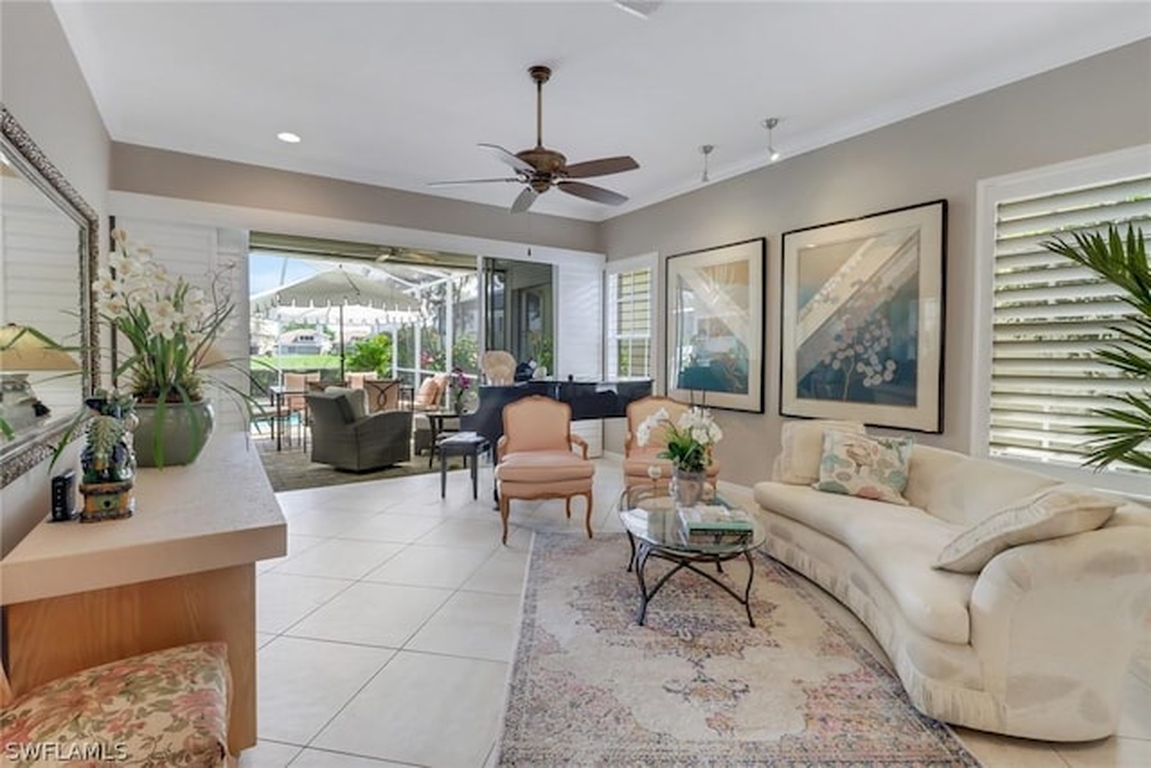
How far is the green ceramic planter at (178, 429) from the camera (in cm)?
203.5
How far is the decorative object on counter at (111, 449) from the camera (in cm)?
146.1
